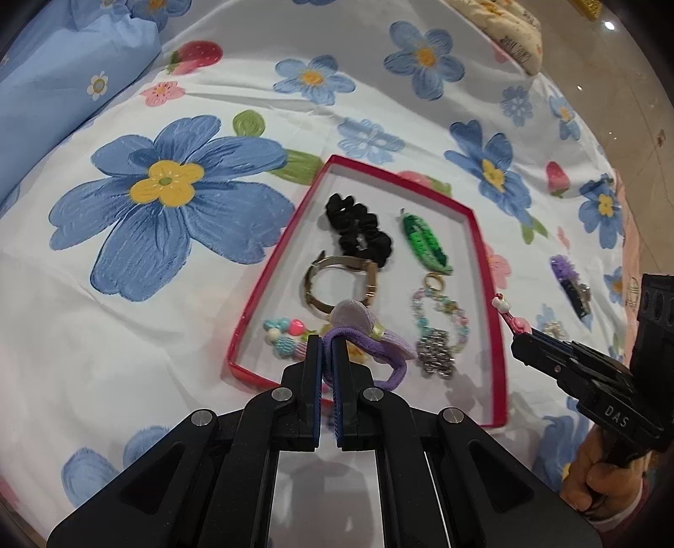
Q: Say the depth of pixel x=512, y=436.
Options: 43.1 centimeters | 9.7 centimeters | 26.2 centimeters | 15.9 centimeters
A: 15.9 centimeters
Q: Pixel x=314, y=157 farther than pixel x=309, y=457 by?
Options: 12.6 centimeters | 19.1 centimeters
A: 19.1 centimeters
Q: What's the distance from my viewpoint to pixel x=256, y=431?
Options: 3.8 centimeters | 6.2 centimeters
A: 6.2 centimeters
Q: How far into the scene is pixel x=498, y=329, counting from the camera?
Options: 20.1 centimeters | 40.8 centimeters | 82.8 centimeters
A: 20.1 centimeters
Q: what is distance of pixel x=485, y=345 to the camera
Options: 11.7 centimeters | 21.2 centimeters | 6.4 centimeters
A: 21.2 centimeters
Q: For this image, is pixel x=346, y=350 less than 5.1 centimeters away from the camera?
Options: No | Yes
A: No
